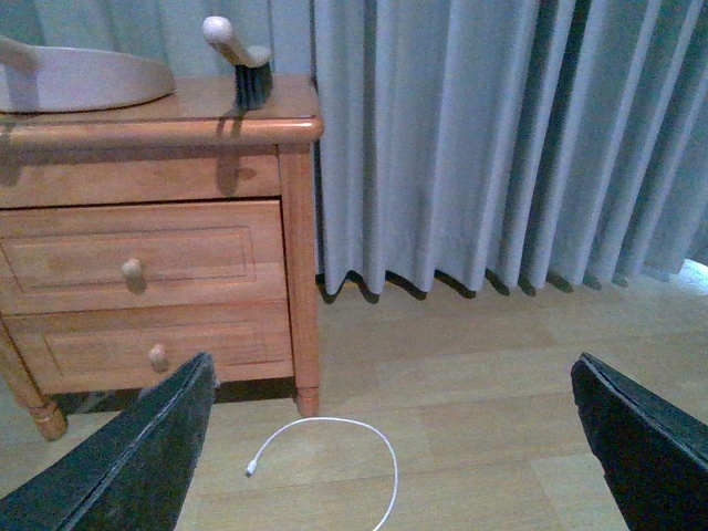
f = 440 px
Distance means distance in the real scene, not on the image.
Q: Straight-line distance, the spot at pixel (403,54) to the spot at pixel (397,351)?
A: 23.0 inches
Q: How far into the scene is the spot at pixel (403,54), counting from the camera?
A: 31.1 inches
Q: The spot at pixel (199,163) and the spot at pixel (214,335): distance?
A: 9.7 inches
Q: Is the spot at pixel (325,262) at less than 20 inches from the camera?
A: No
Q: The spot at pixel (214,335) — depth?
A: 24.3 inches
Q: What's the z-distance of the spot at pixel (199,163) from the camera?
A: 19.7 inches
